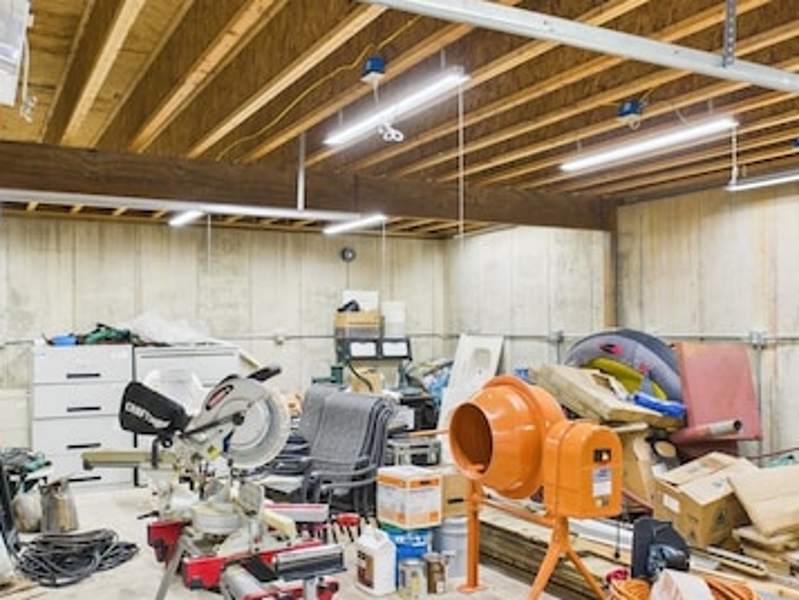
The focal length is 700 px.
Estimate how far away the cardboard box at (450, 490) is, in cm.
462.9
